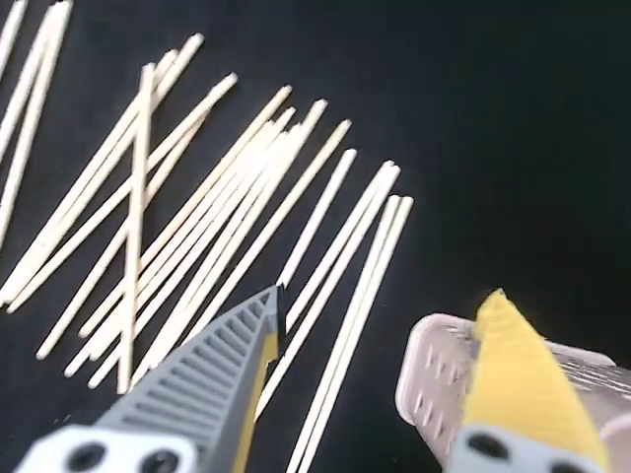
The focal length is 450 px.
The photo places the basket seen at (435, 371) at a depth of 25.3 cm.
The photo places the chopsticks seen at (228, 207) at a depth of 27.4 cm.
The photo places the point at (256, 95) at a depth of 27.5 cm.
